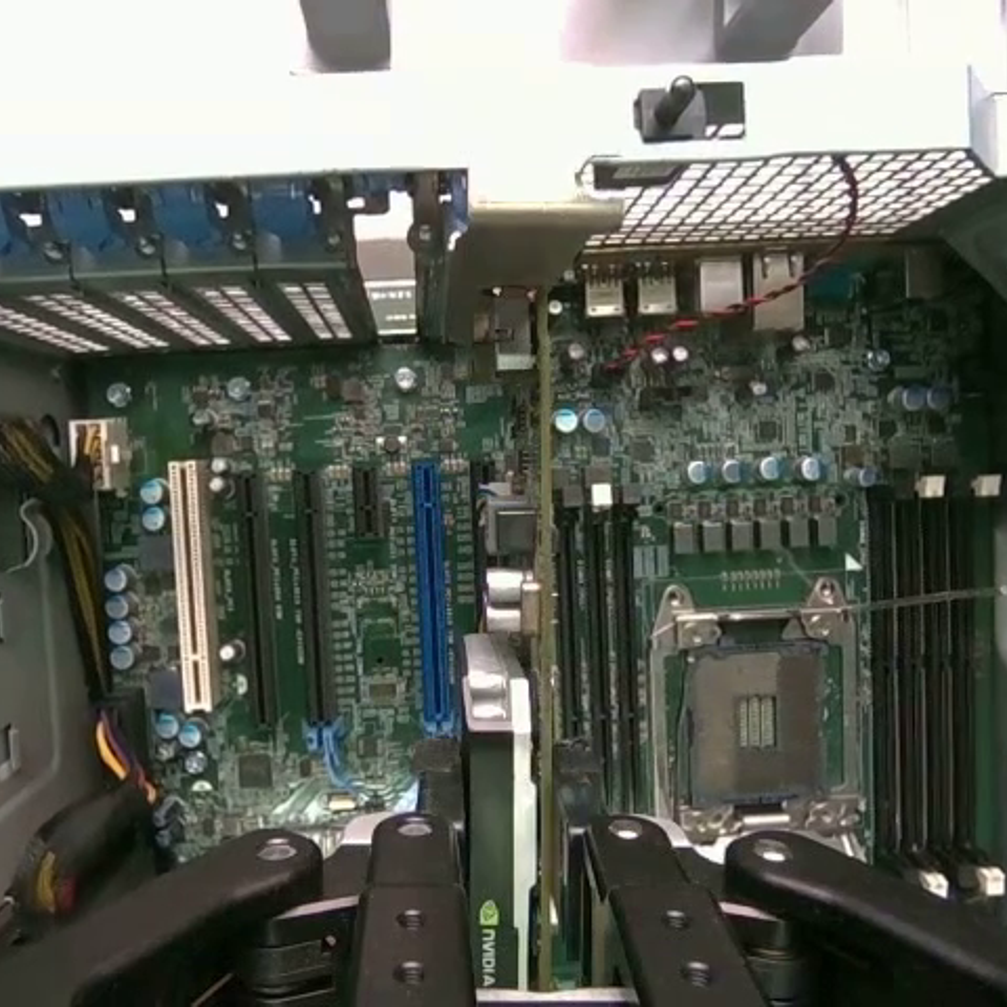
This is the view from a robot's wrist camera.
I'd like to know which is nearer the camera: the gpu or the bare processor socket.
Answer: gpu
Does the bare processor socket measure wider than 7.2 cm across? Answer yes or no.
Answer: No.
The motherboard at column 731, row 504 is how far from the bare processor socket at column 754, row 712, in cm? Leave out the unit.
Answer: 7.6
